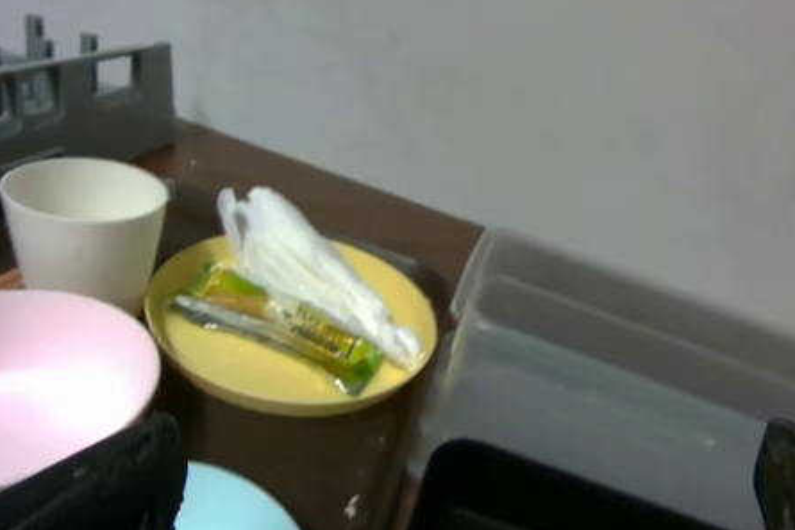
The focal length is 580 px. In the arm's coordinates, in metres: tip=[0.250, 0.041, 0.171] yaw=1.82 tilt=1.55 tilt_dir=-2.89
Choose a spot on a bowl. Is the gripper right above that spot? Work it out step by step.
Bowl: at (25, 363)
Where the gripper would land: below the picture
Offset right in the picture ~ -0.190 m
Offset up in the picture ~ 0.163 m
Picture right, in the arm's axes = (cos(yaw), sin(yaw)) = (cos(1.82), sin(1.82)) = (-0.247, 0.969)
Picture up, in the arm's axes = (-sin(yaw), cos(yaw)) = (-0.969, -0.247)
Move = offset right * picture right + offset up * picture up = -0.190 * (-0.247, 0.969) + 0.163 * (-0.969, -0.247) = (-0.111, -0.224) m
Goal = tip + move = (0.250, 0.041) + (-0.111, -0.224) = (0.139, -0.183) m
Length of the move = sqrt((-0.111)**2 + (-0.224)**2) = 0.250 m
Lined up (within 0.02 m)? 0.250 >= 0.02, so no
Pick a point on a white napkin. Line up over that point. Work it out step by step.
White napkin: at (292, 261)
Where the gripper would land: below the picture
Offset right in the picture ~ -0.096 m
Offset up in the picture ~ 0.304 m
Picture right, in the arm's axes = (cos(yaw), sin(yaw)) = (cos(1.82), sin(1.82)) = (-0.247, 0.969)
Picture up, in the arm's axes = (-sin(yaw), cos(yaw)) = (-0.969, -0.247)
Move = offset right * picture right + offset up * picture up = -0.096 * (-0.247, 0.969) + 0.304 * (-0.969, -0.247) = (-0.271, -0.168) m
Goal = tip + move = (0.250, 0.041) + (-0.271, -0.168) = (-0.021, -0.127) m
Length of the move = sqrt((-0.271)**2 + (-0.168)**2) = 0.319 m
Already lined up (within 0.02 m)? 0.319 >= 0.02, so no
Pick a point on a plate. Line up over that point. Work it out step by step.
Plate: at (247, 373)
Where the gripper would land: below the picture
Offset right in the picture ~ -0.092 m
Offset up in the picture ~ 0.208 m
Picture right, in the arm's axes = (cos(yaw), sin(yaw)) = (cos(1.82), sin(1.82)) = (-0.247, 0.969)
Picture up, in the arm's axes = (-sin(yaw), cos(yaw)) = (-0.969, -0.247)
Move = offset right * picture right + offset up * picture up = -0.092 * (-0.247, 0.969) + 0.208 * (-0.969, -0.247) = (-0.179, -0.141) m
Goal = tip + move = (0.250, 0.041) + (-0.179, -0.141) = (0.071, -0.100) m
Length of the move = sqrt((-0.179)**2 + (-0.141)**2) = 0.228 m
Already lined up (within 0.02 m)? 0.228 >= 0.02, so no
